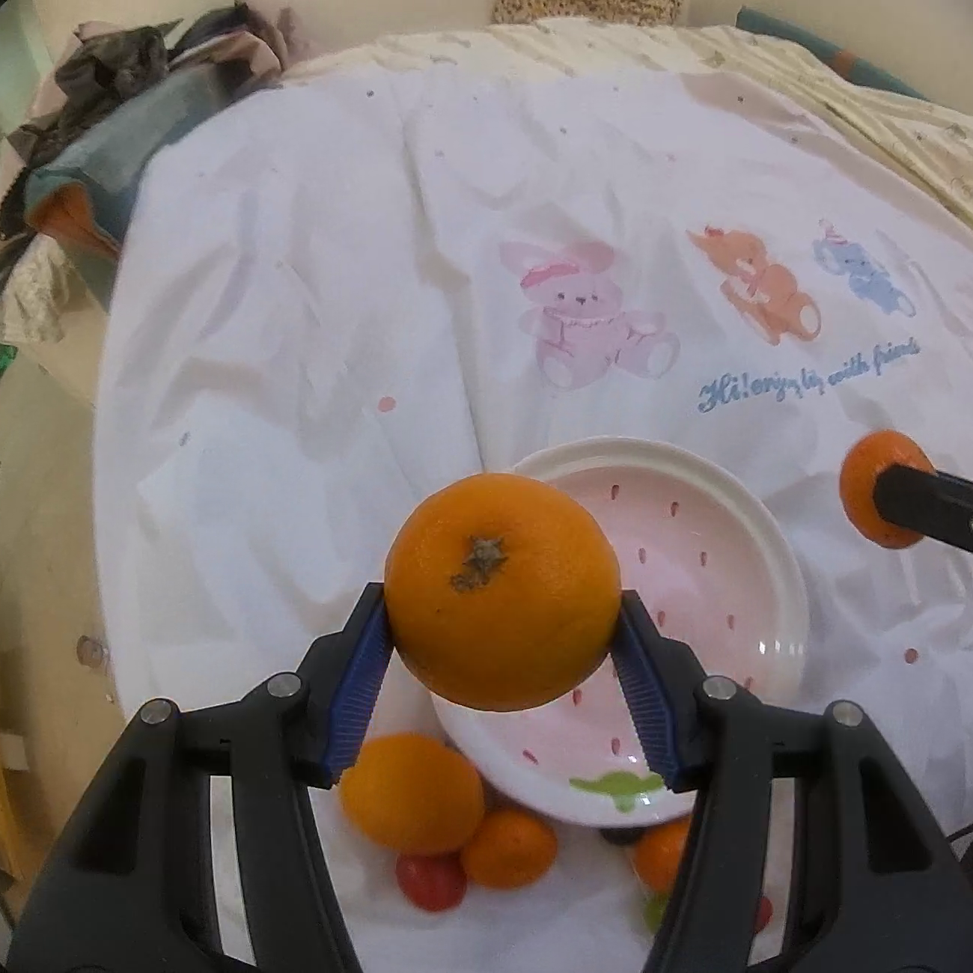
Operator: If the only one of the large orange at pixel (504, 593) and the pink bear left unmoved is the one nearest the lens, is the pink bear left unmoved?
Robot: No
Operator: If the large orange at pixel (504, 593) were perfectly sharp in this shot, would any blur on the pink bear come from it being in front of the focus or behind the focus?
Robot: Behind the focus
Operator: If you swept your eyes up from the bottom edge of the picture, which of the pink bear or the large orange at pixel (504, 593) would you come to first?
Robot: The large orange
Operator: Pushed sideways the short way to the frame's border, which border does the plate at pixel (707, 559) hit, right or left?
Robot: Right
